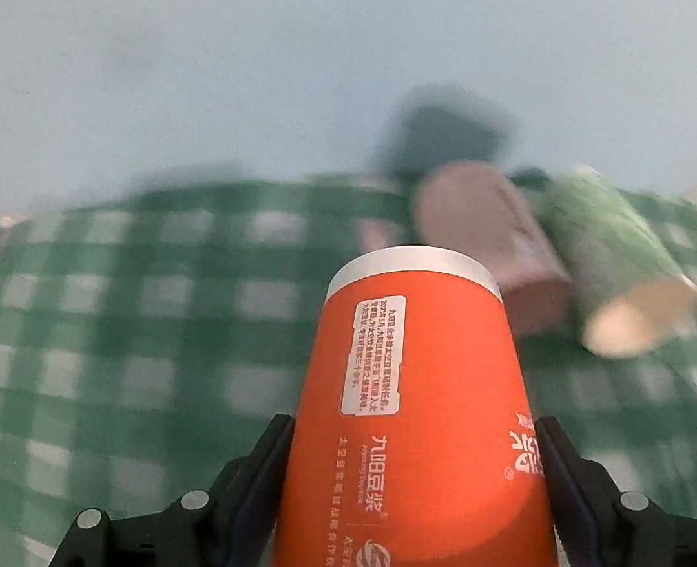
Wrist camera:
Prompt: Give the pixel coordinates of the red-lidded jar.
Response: No red-lidded jar in view, so I can't say.

Prompt: Please report the distance between the lens and the orange paper cup at <415, 461>. Tell me briefly.
Response: That's 0.071 m.

